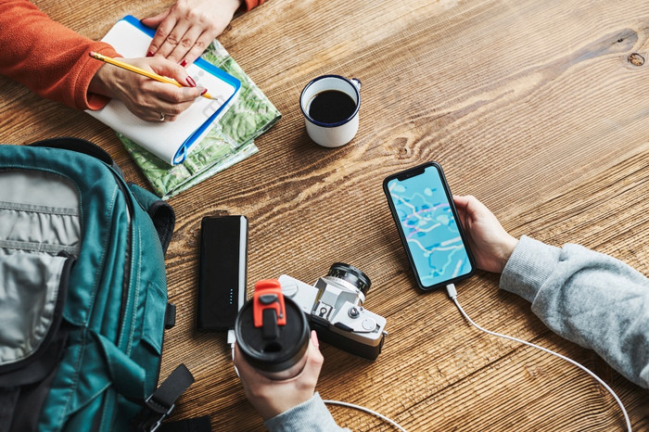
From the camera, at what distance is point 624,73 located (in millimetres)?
899

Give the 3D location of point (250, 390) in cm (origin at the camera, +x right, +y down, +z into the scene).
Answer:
(-10, 24, 67)

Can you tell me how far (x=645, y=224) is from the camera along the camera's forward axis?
816 mm

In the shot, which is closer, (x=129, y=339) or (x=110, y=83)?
(x=129, y=339)

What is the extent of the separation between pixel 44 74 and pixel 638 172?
1.05m

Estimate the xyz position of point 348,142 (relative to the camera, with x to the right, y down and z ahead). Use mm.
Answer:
(42, -132, 875)

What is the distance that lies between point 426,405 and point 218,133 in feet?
1.89

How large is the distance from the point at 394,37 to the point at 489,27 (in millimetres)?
182

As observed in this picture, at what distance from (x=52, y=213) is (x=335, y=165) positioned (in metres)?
0.45

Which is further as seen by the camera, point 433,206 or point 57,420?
point 433,206

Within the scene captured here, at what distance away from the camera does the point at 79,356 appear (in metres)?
0.59

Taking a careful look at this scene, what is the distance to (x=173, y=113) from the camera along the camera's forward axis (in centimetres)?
85

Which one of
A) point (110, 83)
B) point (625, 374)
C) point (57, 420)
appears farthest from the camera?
point (110, 83)

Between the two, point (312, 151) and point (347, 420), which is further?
point (312, 151)

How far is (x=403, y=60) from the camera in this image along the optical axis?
914 mm

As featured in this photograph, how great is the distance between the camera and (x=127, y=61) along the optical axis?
846 millimetres

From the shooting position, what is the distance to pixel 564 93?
0.89 metres

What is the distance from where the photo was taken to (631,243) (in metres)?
0.81

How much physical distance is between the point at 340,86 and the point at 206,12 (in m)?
0.30

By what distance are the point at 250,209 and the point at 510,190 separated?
1.48 feet

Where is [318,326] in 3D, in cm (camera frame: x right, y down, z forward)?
(-1, 17, 74)

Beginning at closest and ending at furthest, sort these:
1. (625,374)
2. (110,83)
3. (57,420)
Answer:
(57,420), (625,374), (110,83)

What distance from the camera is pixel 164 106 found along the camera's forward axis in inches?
32.9
